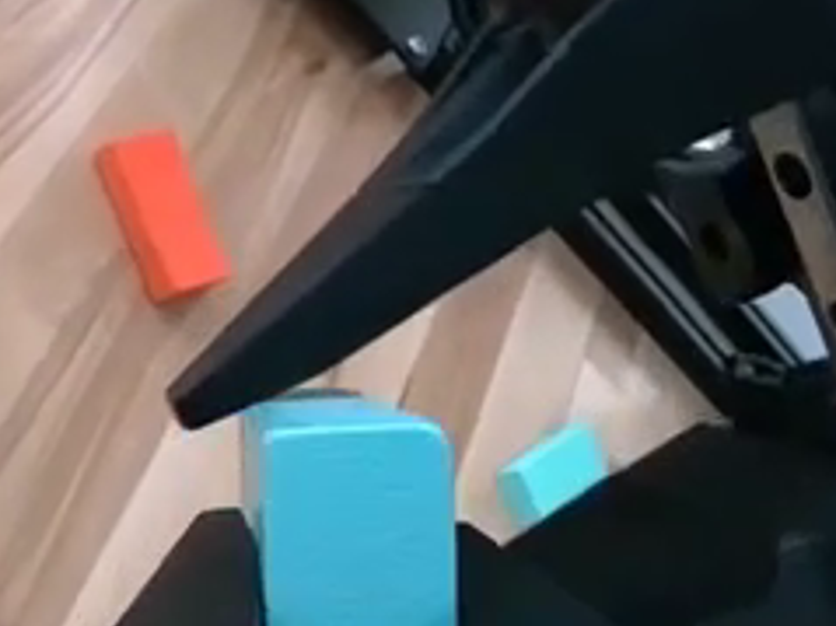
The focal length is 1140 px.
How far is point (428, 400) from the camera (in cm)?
49.7
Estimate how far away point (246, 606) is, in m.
0.09
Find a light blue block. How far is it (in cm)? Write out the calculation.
Position in the image: (348, 463)
Edges: (266, 606), (454, 595)
Apparent size = √((454 - 266)² + (606 - 595)²) = 188 px
Actual size ≈ 1.5 cm
Depth = focal length · actual size / apparent size = 1140 · 1.5 / 188 = 9.1 cm
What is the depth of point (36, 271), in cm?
39.0
